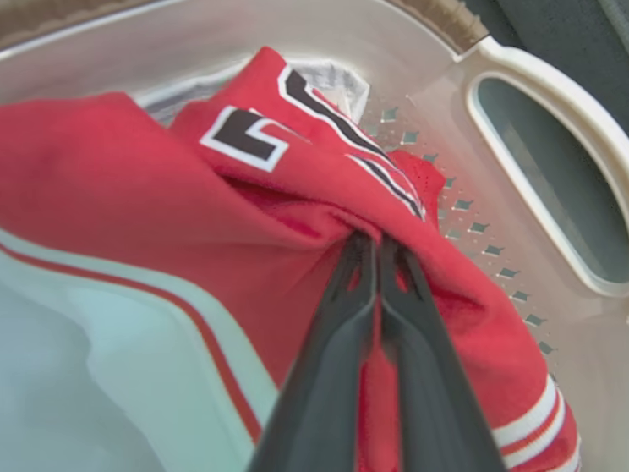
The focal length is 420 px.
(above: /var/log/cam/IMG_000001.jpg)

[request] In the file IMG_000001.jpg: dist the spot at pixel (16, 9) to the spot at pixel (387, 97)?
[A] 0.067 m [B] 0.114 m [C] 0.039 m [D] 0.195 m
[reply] [B] 0.114 m
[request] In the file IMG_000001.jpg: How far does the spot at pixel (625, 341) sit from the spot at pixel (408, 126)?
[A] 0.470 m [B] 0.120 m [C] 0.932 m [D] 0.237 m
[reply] [B] 0.120 m
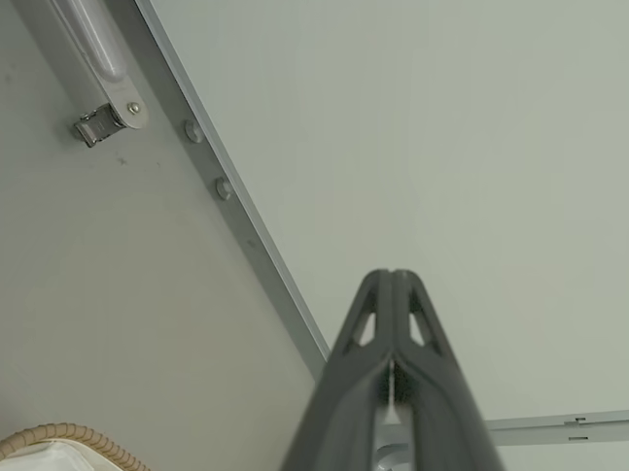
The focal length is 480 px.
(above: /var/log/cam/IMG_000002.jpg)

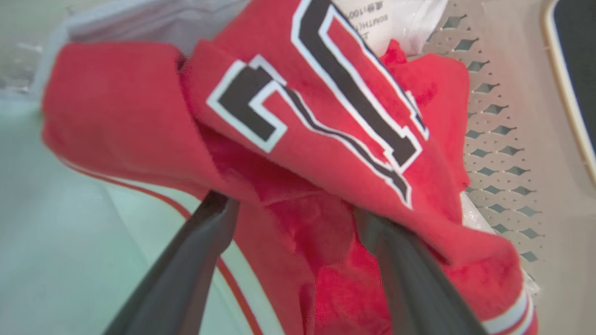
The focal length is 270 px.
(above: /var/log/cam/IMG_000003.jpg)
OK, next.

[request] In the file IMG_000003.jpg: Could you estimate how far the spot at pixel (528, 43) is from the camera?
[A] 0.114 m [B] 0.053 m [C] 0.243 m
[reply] [A] 0.114 m
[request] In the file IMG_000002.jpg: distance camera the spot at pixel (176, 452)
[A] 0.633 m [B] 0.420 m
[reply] [A] 0.633 m
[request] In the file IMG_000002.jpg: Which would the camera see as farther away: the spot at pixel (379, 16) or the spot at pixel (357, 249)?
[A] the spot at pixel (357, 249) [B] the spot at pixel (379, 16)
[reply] [A] the spot at pixel (357, 249)
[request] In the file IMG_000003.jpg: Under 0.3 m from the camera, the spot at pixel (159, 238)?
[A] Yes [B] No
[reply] [A] Yes
